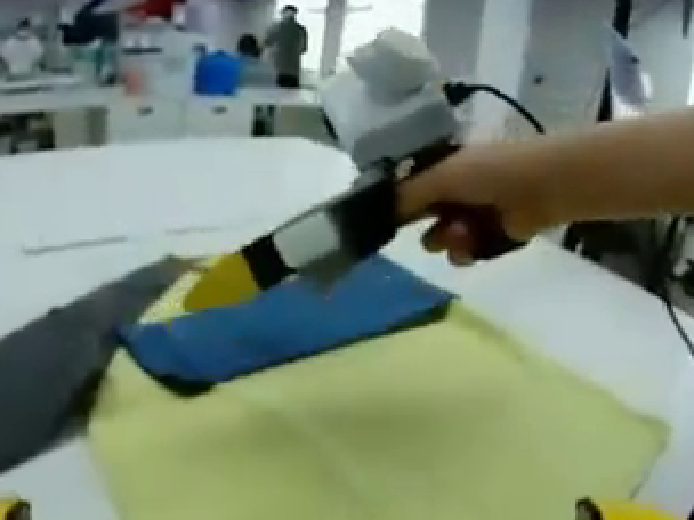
How far does point (x=135, y=306) lie from the point of view of this shot in cm? Return JSON. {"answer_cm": 38.2}
What distance is there between the garment at (x=373, y=461) and the blue sleeve at (x=281, y=313) in cm? Return JSON. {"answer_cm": 17.2}
Which one is deeper in the image, the blue sleeve at (x=281, y=313) or the garment at (x=373, y=461)? Return JSON. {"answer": "blue sleeve"}
Could you estimate how far point (x=67, y=46) is from the camera in cm? Return JSON. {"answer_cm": 452.3}
I need the depth offset of point (x=138, y=122) relative to point (x=92, y=409), please. (in cm) Return JSON. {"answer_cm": 194.2}
Need depth of point (x=382, y=464) from the camera. (in cm) Return JSON. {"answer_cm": 26.3}
